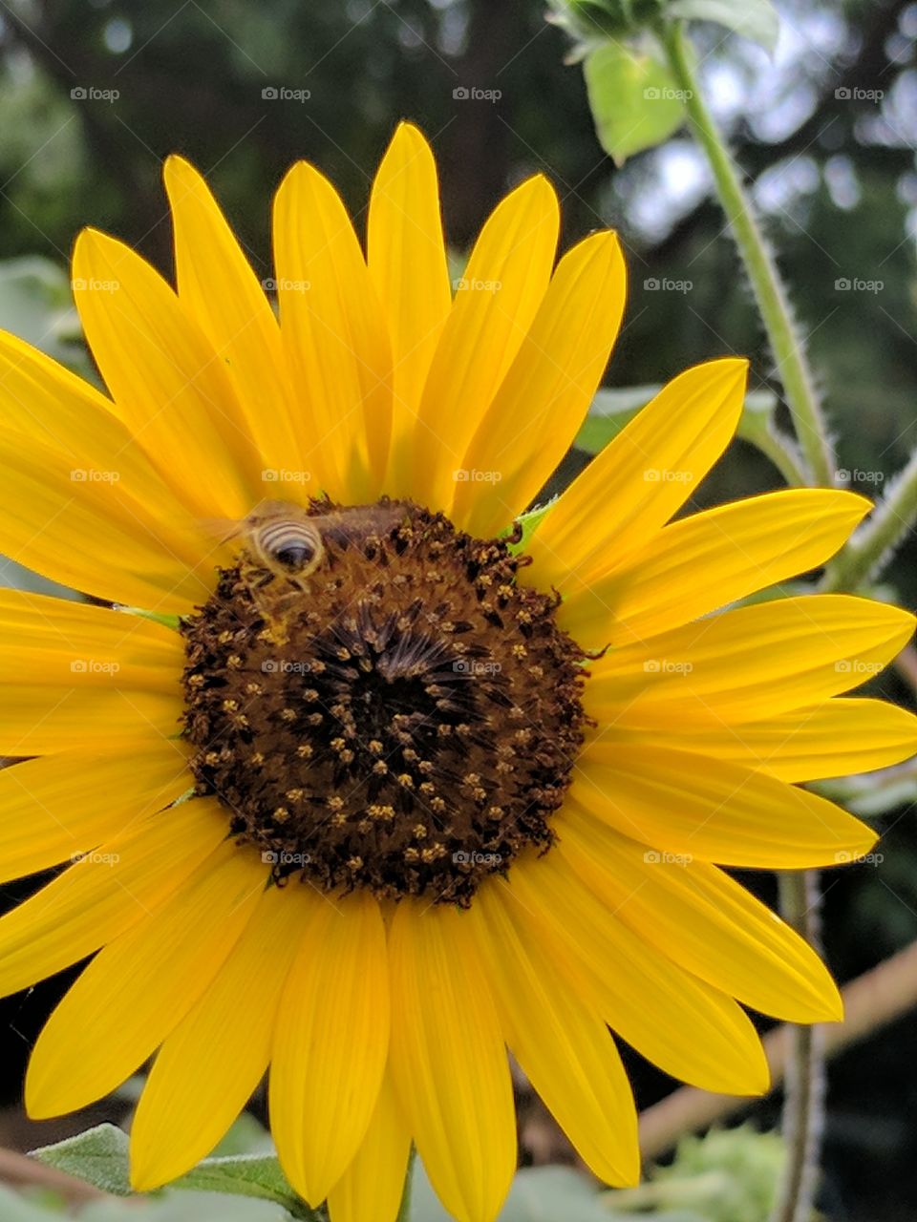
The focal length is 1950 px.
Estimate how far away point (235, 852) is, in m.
0.190
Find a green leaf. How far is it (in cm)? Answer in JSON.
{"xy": [631, 100], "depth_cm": 22.1}
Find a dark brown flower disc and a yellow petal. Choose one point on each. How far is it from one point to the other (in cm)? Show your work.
Dark brown flower disc: at (384, 703), depth ≈ 19.0 cm
Yellow petal: at (409, 275), depth ≈ 18.2 cm
Gap in the image plane ≈ 4.0 cm
Depth gap = 19.0 - 18.2 = 0.8 cm
Straight-line distance = sqrt(gap in the image plane^2 + depth gap^2) = sqrt(4.0^2 + 0.8^2) = 4.1 cm
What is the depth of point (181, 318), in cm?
18.0
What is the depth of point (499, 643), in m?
0.193
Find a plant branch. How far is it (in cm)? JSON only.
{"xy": [758, 267], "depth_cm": 21.5}
